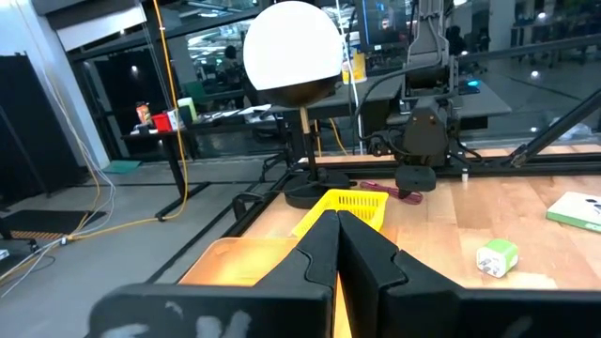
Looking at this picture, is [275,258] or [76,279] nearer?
[275,258]

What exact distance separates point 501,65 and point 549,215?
3399mm

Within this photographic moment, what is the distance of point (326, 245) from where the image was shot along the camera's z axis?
7.6cm

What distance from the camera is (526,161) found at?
62.3cm

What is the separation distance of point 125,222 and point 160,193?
623 millimetres

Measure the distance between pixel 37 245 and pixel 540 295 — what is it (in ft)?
11.705

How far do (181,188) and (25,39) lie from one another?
2860 millimetres

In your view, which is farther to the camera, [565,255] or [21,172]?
[21,172]

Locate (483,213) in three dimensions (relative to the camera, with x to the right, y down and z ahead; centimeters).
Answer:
(31.0, 7.2, 52.0)

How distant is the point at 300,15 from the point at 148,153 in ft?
15.530

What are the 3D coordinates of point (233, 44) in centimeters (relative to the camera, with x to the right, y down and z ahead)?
(-83.1, -151.0, 358.6)

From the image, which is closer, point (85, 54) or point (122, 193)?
point (122, 193)

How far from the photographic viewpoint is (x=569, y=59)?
9.594 ft

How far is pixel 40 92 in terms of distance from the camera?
381.0 centimetres

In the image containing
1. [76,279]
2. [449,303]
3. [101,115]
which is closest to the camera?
[449,303]

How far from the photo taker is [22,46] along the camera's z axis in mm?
3671

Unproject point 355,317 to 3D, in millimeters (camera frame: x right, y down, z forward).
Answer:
(14, 40, 83)

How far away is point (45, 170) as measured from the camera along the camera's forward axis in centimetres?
383.0

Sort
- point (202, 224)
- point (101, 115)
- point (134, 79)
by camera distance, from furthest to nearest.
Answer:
point (101, 115) → point (134, 79) → point (202, 224)

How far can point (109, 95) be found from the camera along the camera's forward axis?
426.9 cm

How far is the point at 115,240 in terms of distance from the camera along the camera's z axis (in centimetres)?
254.7

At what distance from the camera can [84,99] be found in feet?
14.158

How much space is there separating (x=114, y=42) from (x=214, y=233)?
10.399 ft
